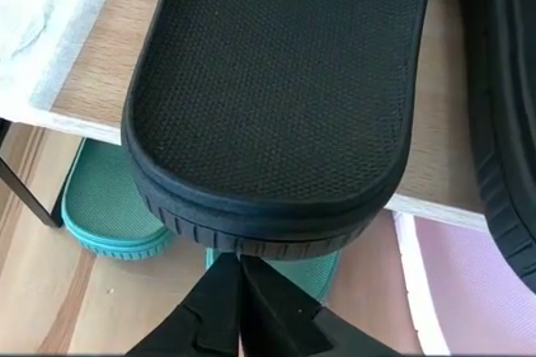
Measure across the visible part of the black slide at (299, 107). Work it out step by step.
Physical size ≈ 7.4 cm
Edges: (131, 85), (410, 122)
Apparent size = sqrt((410 - 131)^2 + (122 - 85)^2) = 281 px
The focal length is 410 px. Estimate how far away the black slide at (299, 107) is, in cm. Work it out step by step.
Distance from the camera = focal length * physical size / apparent size = 410 * 7.4 / 281 = 10.8 cm
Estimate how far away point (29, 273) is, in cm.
27.3
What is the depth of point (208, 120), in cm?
10.7
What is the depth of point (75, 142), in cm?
31.3
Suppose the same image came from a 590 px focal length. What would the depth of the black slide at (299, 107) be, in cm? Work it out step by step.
Distance from the camera = focal length * physical size / apparent size = 590 * 7.4 / 281 = 15.5 cm
